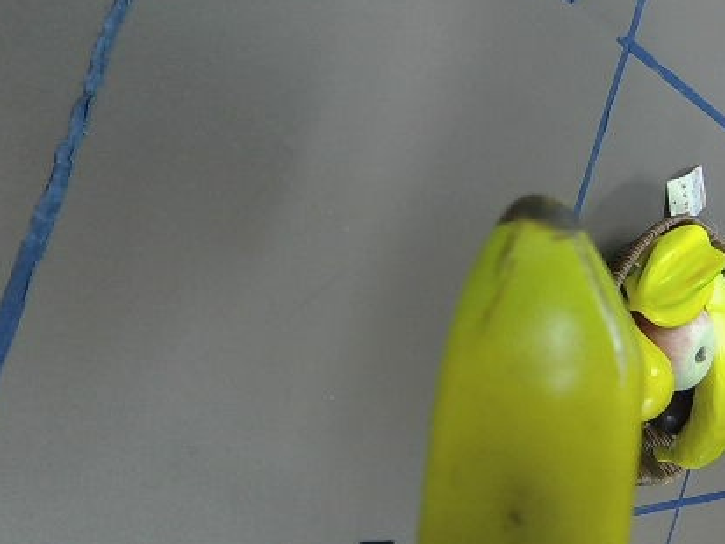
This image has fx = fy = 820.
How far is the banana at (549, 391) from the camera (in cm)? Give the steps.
Actual size ≈ 3.1 cm
Edges: (440, 378), (639, 403)
Apparent size = sqrt((639 - 440)^2 + (403 - 378)^2) = 201 px
Depth = focal length * actual size / apparent size = 820 * 3.1 / 201 = 12.6 cm
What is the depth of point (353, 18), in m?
0.424
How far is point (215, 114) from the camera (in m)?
0.373
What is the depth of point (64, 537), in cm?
35.6
